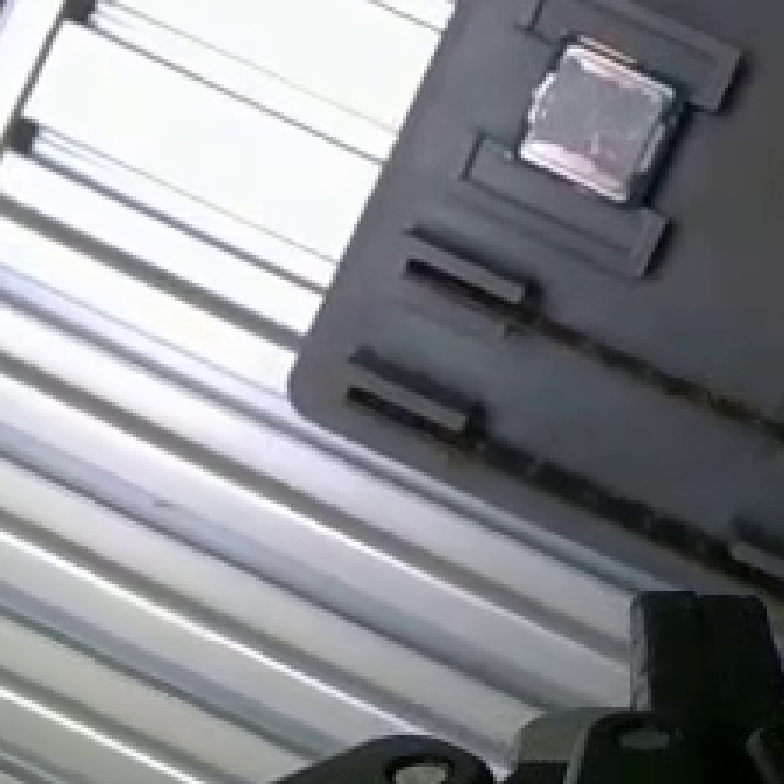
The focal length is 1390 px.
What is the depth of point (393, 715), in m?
0.378
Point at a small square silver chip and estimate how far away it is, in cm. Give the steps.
Pixel: (603, 117)
Edge pixels: (534, 91), (661, 151)
Span in pixels = sqrt((661 - 534)^2 + (151 - 91)^2) = 140 px
Actual span ≈ 3.6 cm
Depth = focal length * actual span / span in pixels = 1390 * 3.6 / 140 = 35.7 cm
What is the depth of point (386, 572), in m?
0.378
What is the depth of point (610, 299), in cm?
36.7
